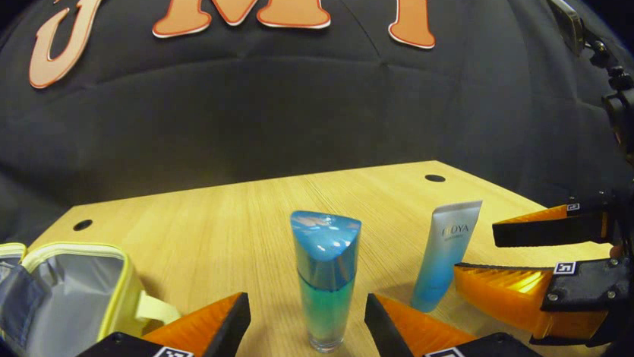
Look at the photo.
**quick check: the surface at (237, 330) or the surface at (341, 17) closer to cam?
1) the surface at (341, 17)
2) the surface at (237, 330)**
2) the surface at (237, 330)

**Is the surface at (203, 217) in excess of 23cm from the lens?
1) Yes
2) No**
1) Yes

**what's the real distance the surface at (222, 47) to the surface at (341, 17)
1) 28.0cm
2) 57.3cm
3) 117.6cm
4) 13.6cm**
1) 28.0cm

